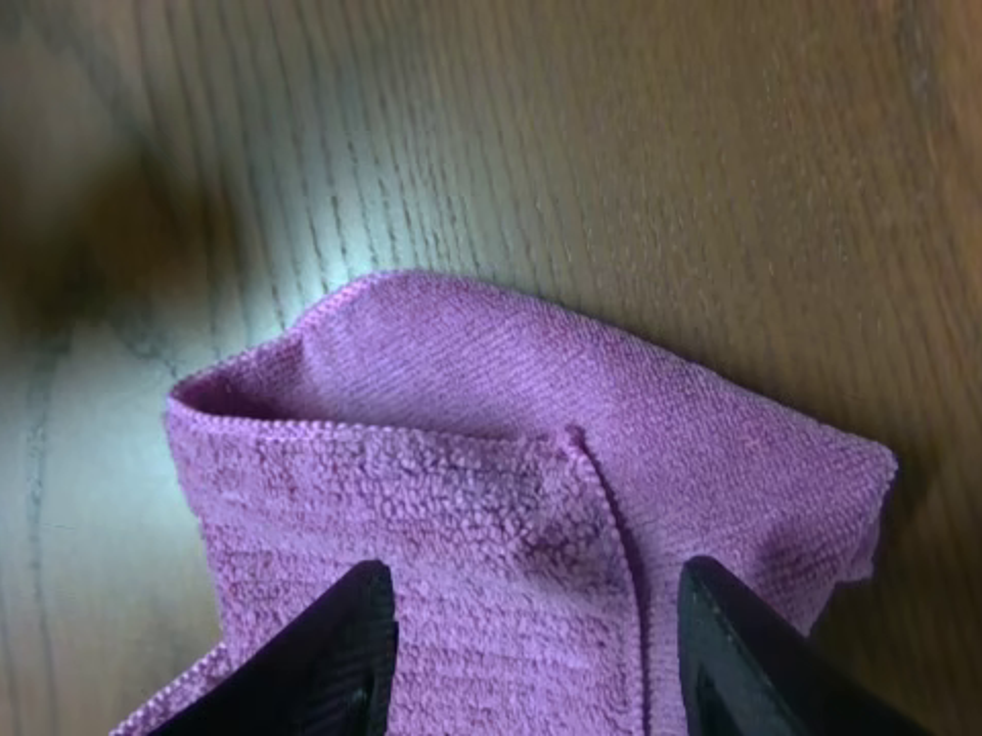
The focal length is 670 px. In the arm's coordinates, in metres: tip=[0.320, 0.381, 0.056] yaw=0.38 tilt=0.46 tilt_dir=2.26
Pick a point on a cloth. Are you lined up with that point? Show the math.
Cloth: pixel (459, 436)
Going straight down, the gripper lands at: (562, 530)
Error right in the image ≈ -0.022 m
Error up in the image ≈ 0.020 m
Image right, in the arm's axes = (cos(yaw), sin(yaw)) = (cos(0.38), sin(0.38)) = (0.929, 0.371)
Image up, in the arm's axes = (-sin(yaw), cos(yaw)) = (-0.371, 0.929)
Move = error right × image right + error up × image up = -0.022 × (0.929, 0.371) + 0.020 × (-0.371, 0.929) = (-0.028, 0.010) m
Target = tip + move = (0.320, 0.381) + (-0.028, 0.010) = (0.292, 0.391) m
Distance to move = √((-0.028)² + 0.010²) = 0.030 m
Lined up (within 0.02 m)? 0.030 ≥ 0.02, so no
